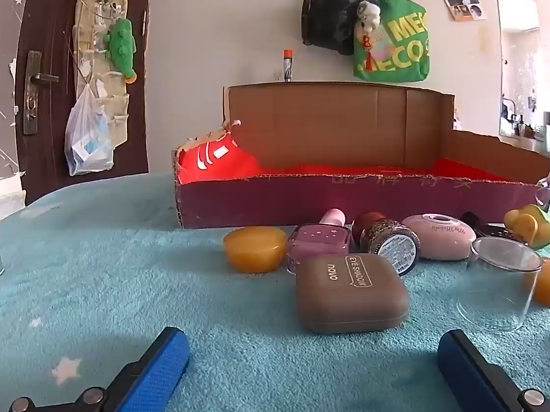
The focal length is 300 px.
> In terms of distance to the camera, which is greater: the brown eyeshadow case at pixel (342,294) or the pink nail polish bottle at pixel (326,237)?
The pink nail polish bottle.
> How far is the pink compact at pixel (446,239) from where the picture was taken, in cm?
17.1 cm.
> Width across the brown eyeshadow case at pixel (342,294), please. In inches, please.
1.8 in.
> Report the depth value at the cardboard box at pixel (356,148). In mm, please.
463 mm.
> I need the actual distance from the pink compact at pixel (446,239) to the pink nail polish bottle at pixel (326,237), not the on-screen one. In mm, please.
73 mm.
